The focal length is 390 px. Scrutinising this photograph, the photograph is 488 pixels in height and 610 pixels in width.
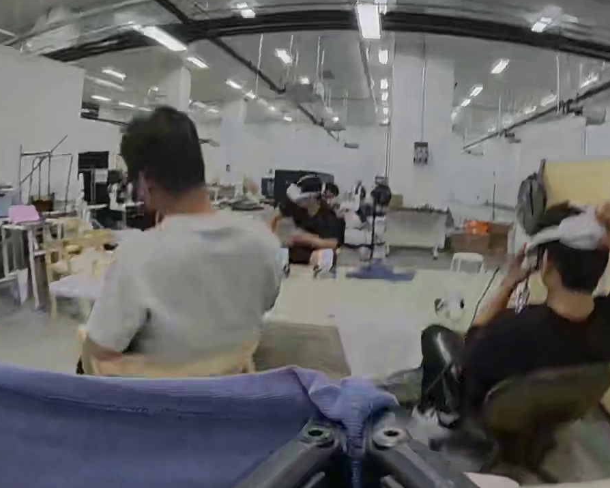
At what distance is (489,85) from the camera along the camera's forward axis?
22.952 feet

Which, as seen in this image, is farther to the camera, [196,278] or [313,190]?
[313,190]

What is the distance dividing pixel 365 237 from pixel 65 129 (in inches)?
208.81

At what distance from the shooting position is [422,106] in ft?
18.940

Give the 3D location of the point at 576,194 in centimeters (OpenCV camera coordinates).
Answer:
(169.8, -32.1, 201.3)

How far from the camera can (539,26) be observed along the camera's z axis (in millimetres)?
4871

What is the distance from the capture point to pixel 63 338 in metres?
2.465

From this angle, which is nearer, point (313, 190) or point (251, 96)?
point (313, 190)

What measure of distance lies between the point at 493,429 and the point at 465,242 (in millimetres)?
5253

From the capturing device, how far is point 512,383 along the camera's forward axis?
2.816 feet

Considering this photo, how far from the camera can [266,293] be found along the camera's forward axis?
1042 millimetres

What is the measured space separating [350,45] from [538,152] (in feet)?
18.977

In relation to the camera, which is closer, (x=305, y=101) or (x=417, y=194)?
(x=417, y=194)

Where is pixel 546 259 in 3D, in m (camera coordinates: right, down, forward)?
(0.597, 0.038, 0.833)

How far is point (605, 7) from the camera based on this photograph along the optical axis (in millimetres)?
4956

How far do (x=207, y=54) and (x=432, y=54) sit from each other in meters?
4.793

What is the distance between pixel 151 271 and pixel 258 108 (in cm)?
782.4

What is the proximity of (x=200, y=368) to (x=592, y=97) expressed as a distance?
31.506ft

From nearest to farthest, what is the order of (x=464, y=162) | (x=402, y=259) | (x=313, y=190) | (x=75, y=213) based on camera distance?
(x=313, y=190), (x=75, y=213), (x=402, y=259), (x=464, y=162)

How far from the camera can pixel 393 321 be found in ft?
5.661

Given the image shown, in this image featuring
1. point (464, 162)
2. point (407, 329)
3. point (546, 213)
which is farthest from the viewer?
point (464, 162)

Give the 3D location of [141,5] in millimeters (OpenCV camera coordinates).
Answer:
(-3096, -4232, 5808)

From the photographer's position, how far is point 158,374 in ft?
2.988
